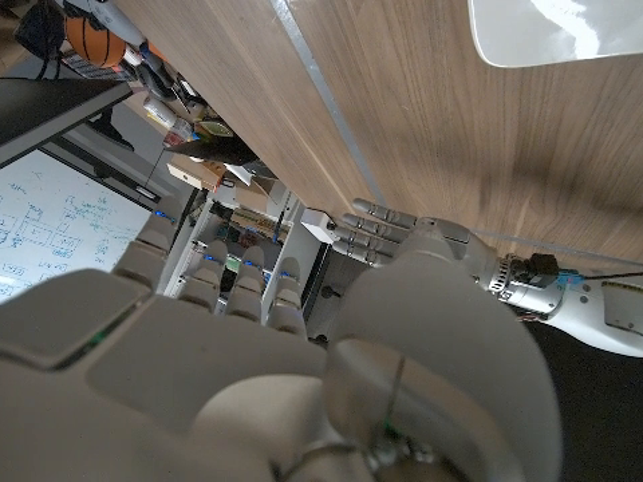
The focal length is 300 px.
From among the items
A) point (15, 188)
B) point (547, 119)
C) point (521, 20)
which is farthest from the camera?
point (15, 188)

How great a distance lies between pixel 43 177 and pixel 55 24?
1.201 meters

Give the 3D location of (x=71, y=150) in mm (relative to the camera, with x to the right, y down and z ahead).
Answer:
(-1360, -454, 1514)

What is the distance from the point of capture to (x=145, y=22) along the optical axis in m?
0.405

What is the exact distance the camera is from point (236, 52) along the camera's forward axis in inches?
15.63

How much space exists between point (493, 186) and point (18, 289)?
2.094 meters

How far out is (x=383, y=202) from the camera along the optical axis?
0.645 meters

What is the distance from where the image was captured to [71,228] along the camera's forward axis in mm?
1560

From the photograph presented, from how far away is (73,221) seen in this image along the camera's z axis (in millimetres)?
1560

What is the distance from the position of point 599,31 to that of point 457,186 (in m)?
0.272

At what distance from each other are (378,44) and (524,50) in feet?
0.421

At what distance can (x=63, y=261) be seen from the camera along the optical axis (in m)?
1.554

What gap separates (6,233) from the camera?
1.342 m

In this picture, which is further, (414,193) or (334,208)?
(334,208)

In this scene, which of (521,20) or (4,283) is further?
(4,283)

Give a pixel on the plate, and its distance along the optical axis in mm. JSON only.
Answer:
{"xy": [599, 31], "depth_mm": 225}

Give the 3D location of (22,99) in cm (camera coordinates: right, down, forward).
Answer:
(-58.8, -25.6, 54.0)

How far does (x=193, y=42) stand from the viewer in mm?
407
